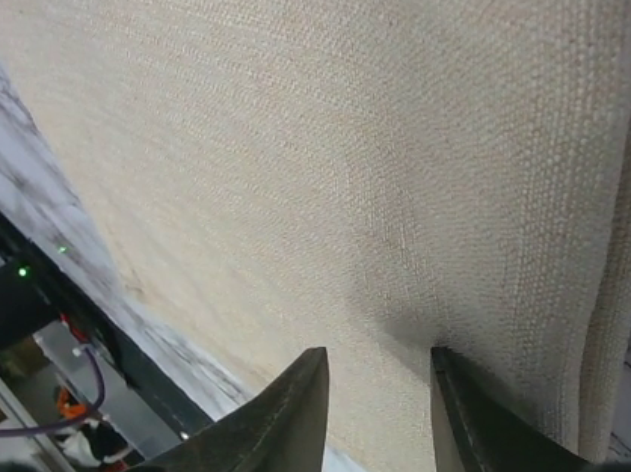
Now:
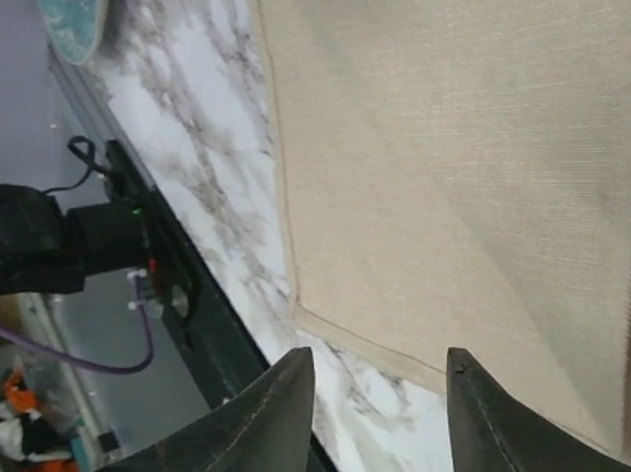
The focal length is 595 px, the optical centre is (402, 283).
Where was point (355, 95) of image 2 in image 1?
[94, 141]
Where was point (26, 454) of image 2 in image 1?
[100, 459]
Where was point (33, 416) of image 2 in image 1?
[93, 425]
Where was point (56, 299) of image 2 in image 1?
[38, 339]
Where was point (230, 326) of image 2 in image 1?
[151, 368]
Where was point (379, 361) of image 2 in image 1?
hidden
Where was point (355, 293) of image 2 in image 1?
[210, 346]
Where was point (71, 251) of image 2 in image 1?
out of view
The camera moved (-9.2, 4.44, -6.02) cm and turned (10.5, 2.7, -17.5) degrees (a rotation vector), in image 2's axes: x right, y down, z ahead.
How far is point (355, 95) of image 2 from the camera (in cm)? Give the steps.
In image 1: (94, 141)
Lens distortion: small
With the camera's turn undone = (94, 141) rotated by (-10.5, -2.7, 17.5) degrees = (111, 161)
Disparity in x = 111 - 355 = -244 px
Pixels from centre = 111 - 402 = -291 px
Depth = (focal length * move right - pixels from centre * move ahead) / disparity = (595 * (-9.2) - (-291) * (-6.02)) / (-244) = (-5474 - 1751.82) / (-244) = -7225.82 / (-244) = 29.6 cm
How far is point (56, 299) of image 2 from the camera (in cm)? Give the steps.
In image 1: (38, 339)
Lens distortion: small
With the camera's turn undone = (38, 339) rotated by (-10.5, -2.7, 17.5) degrees = (-25, 330)
Disparity in x = -25 - 56 = -81 px
Pixels from centre = -25 - 402 = -427 px
Depth = (focal length * move right - pixels from centre * move ahead) / disparity = (595 * (-9.2) - (-427) * (-6.02)) / (-81) = (-5474 - 2570.54) / (-81) = -8044.54 / (-81) = 99.3 cm
